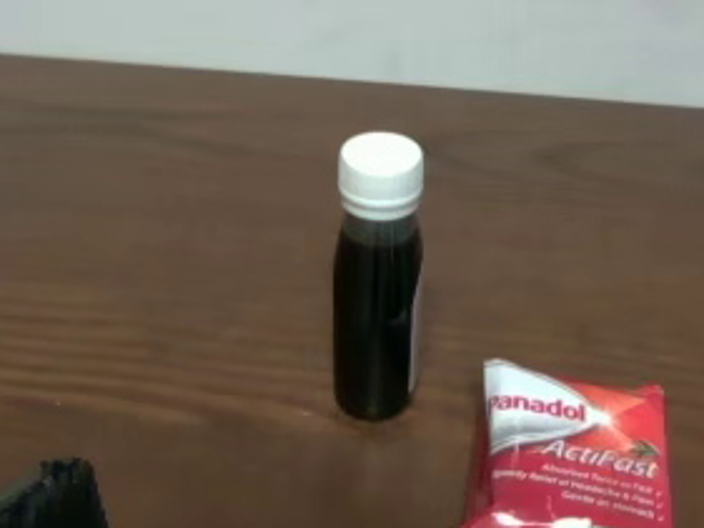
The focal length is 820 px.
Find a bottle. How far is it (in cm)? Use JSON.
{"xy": [382, 156], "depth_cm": 28.1}
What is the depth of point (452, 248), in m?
0.433
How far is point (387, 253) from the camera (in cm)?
28.8
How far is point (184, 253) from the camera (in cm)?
41.1
